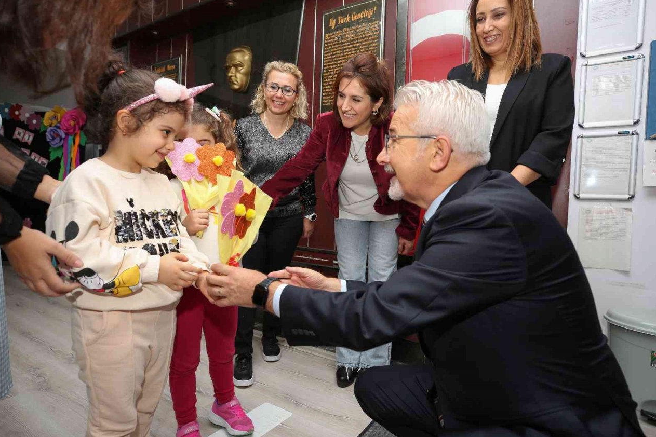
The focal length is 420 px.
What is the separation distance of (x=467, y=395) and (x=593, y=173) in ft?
5.14

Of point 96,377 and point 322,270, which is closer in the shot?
point 96,377

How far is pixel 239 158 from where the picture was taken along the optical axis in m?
2.25

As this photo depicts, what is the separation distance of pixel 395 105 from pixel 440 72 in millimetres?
1491

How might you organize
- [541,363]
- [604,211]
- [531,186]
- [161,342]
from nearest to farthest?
[541,363] < [161,342] < [531,186] < [604,211]

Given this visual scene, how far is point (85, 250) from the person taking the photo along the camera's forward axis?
100 centimetres

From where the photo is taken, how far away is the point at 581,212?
6.98 feet

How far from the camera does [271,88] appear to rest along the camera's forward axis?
2.26 metres

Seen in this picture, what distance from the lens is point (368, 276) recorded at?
2.25 m

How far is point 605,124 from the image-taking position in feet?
6.74

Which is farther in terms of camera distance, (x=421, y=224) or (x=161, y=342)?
(x=421, y=224)

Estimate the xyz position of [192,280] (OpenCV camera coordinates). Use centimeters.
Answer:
(-37, 17, 114)

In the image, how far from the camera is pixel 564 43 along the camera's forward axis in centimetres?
226

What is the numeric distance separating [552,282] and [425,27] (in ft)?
7.03

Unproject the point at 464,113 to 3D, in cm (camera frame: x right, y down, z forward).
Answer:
(37, -29, 115)

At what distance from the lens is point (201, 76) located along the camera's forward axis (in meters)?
4.15

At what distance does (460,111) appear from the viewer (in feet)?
3.77

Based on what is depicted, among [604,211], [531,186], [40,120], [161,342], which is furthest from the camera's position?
[40,120]

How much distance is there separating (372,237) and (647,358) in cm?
130

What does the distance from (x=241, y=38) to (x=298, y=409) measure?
10.3 ft

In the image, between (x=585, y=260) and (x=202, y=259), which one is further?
(x=585, y=260)

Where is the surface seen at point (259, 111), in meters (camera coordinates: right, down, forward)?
(-0.39, -0.60, 2.38)

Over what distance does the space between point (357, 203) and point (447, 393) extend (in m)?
1.17
